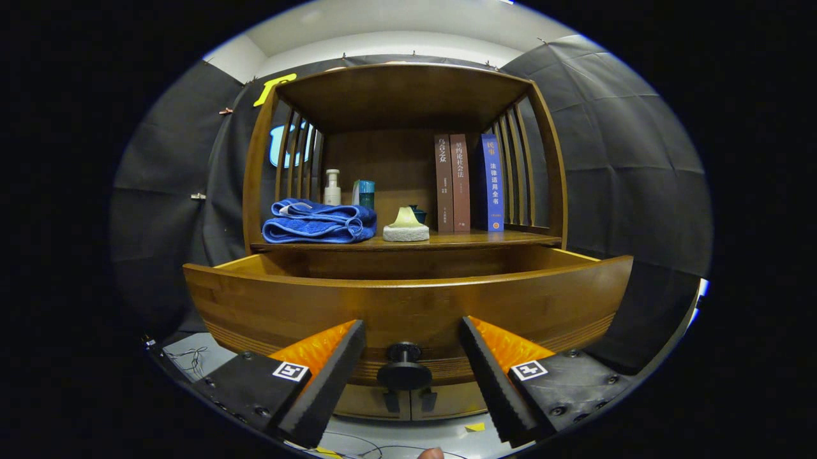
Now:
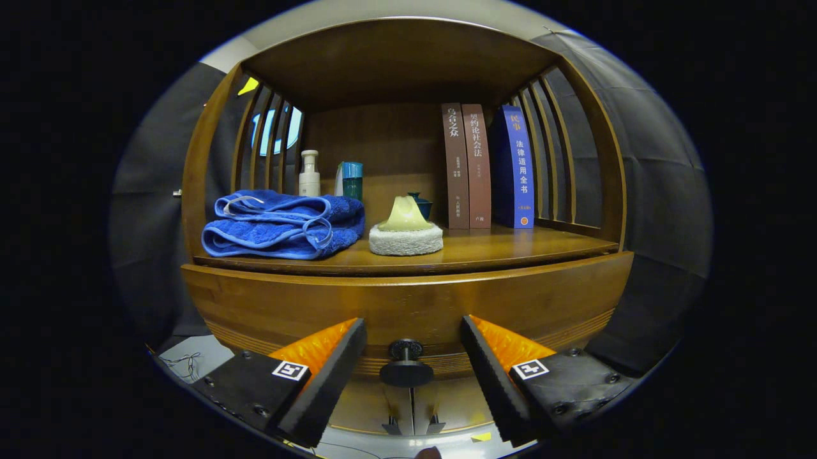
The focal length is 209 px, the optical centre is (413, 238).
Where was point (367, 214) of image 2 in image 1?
[378, 219]
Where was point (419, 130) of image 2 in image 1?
[417, 154]
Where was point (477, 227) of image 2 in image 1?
[459, 230]
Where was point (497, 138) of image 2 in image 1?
[476, 161]
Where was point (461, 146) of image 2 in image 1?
[448, 169]
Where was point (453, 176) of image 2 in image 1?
[441, 193]
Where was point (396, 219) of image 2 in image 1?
[400, 221]
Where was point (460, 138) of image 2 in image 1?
[447, 163]
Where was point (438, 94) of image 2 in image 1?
[432, 122]
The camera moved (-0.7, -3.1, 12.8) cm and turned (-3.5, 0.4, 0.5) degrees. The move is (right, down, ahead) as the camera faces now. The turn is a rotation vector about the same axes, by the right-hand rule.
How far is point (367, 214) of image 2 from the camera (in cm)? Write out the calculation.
In image 1: (378, 219)
Lens distortion: small
Without the rotation = (378, 219) rotated by (3.5, -0.4, -0.5) degrees = (376, 206)
Shift in x = 376 − 367 = 9 px, too small to triangulate
Depth by eye ≈ 50.7 cm
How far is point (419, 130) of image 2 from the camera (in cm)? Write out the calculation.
In image 1: (417, 154)
Lens distortion: too large to triangulate
Depth by eye ≈ 46.7 cm
